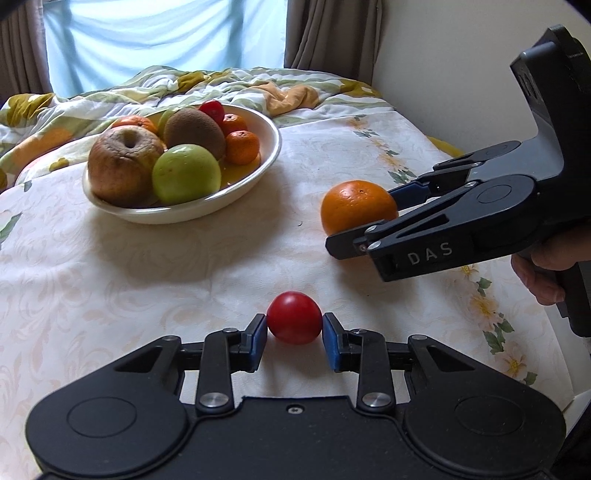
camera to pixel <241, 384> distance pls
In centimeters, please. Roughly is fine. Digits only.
14
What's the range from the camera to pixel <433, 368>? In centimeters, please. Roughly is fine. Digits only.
7
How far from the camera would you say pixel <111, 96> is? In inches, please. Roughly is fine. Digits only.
25
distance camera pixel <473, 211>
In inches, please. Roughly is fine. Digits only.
4
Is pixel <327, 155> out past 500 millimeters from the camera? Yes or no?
no
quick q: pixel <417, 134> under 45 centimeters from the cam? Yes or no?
yes
